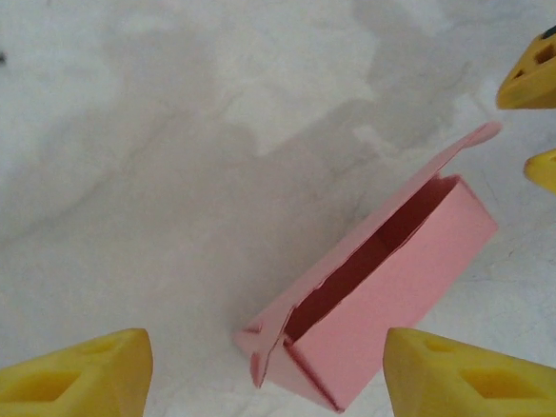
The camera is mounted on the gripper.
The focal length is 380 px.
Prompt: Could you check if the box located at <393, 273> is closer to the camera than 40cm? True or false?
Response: true

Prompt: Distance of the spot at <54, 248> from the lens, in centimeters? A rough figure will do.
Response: Somewhere near 24cm.

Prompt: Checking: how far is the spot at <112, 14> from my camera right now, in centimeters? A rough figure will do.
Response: I'd say 31cm.

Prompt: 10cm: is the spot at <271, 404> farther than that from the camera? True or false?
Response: true

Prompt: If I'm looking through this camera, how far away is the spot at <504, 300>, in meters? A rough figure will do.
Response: The spot at <504, 300> sits about 0.34m away.

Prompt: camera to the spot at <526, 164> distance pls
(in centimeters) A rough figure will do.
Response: Estimated at 19cm.

